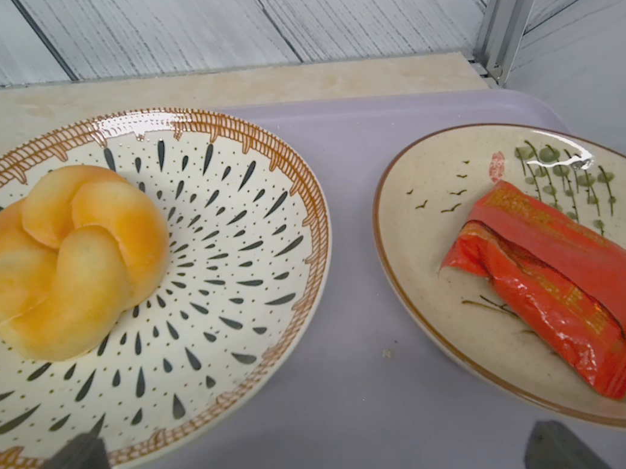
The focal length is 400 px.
**Looking at the gripper, is the red packet off to its left or its right?**
right

**For this frame, decide whether the end effector is aligned with the lavender tray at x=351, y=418 to within 2.9 cm. Return a boolean.**
false

**How far to the side of the end effector does the bread roll lie?**
left: 10.2 cm

**What lateral correction lines the TCP up with the patterned plate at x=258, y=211?**
left: 2.5 cm

**By how much should the gripper move forward to bring its tips level with the patterned plate?**
approximately 13.8 cm

**How far ahead along the tool axis is the lavender tray from the TCP?**
approximately 5.3 cm

